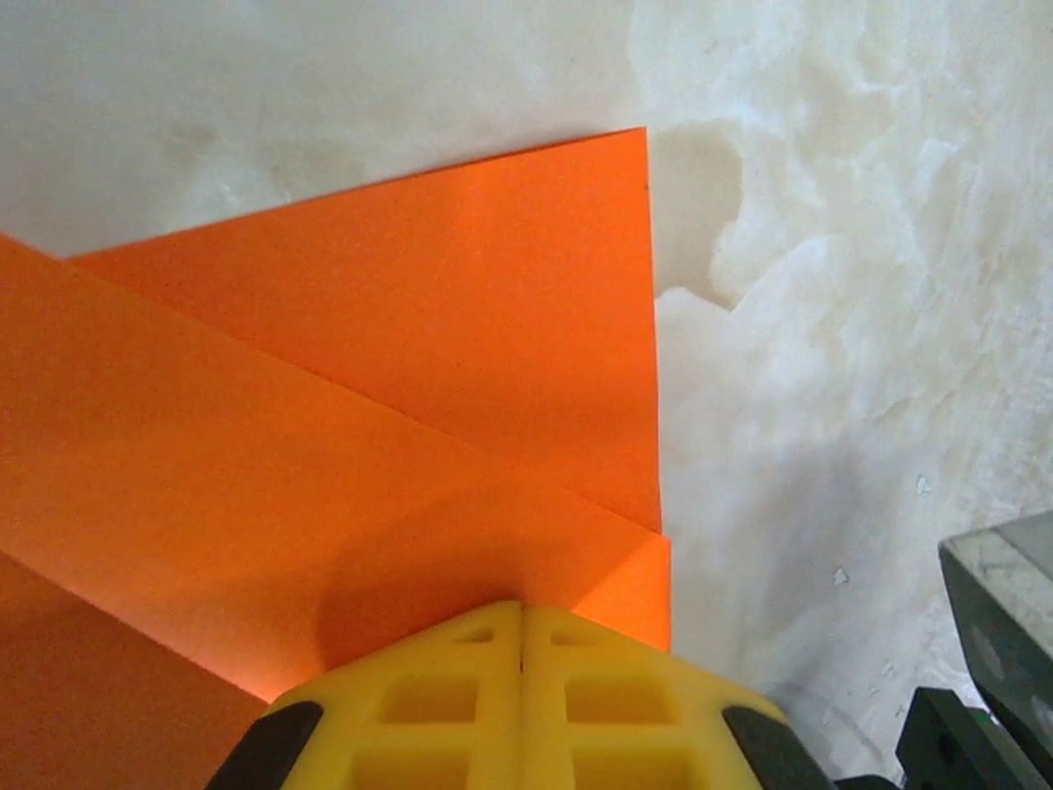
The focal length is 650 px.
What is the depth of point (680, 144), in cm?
9.2
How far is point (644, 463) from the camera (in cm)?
10.0
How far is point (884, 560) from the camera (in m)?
0.196
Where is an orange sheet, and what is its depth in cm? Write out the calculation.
Pixel: (239, 506)
Edge pixels: (229, 680), (356, 393)
Size in pixels = √((356 − 229)² + (680 − 393)²) = 314 px
Actual size ≈ 3.2 cm
Depth = focal length × actual size / size in pixels = 650 × 3.2 / 314 = 6.6 cm
